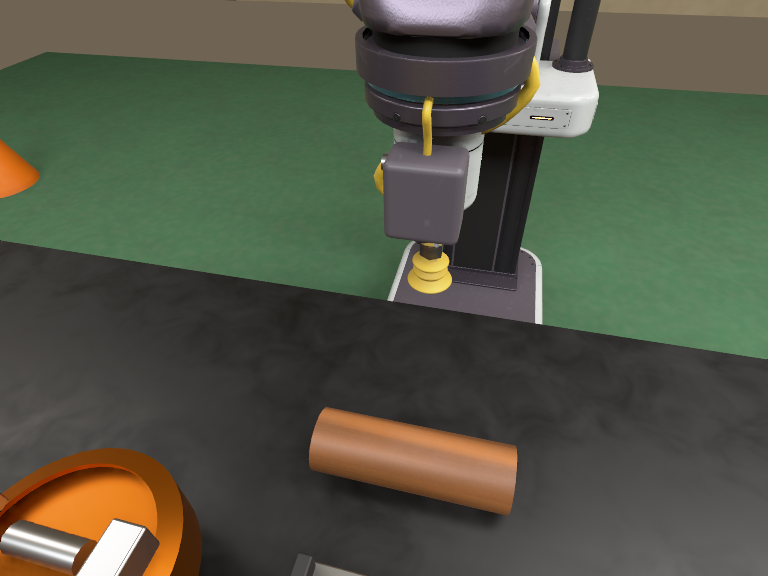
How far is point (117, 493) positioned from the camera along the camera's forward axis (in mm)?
339

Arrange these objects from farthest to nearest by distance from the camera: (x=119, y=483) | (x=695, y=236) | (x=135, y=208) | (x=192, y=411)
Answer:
(x=135, y=208), (x=695, y=236), (x=192, y=411), (x=119, y=483)

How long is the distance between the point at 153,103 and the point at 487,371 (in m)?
3.750

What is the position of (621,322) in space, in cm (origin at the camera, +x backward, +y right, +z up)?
(-174.1, 87.6, -12.7)

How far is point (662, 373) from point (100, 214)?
101.02 inches

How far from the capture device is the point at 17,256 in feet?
2.258

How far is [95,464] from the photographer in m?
0.344

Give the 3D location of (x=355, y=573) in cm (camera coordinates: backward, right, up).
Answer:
(-34.3, -2.1, -20.8)

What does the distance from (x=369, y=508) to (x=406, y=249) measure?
132.5cm

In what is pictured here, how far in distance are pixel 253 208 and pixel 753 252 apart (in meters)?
2.285

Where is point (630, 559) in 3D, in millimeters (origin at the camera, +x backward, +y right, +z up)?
(-375, 196, -216)

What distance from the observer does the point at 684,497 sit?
0.411 meters

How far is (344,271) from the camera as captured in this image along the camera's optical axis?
1.991 m

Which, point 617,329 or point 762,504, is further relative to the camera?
point 617,329

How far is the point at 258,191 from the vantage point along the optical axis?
8.190 ft

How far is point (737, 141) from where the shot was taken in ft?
9.254

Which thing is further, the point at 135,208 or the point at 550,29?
the point at 135,208

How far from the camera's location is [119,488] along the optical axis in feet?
1.120

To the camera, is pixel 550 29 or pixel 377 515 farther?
pixel 550 29

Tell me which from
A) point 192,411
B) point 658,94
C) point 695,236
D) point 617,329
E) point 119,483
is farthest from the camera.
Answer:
point 658,94

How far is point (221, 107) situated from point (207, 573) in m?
3.524

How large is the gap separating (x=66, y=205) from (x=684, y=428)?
281.2cm

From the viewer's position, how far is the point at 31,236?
2229 millimetres
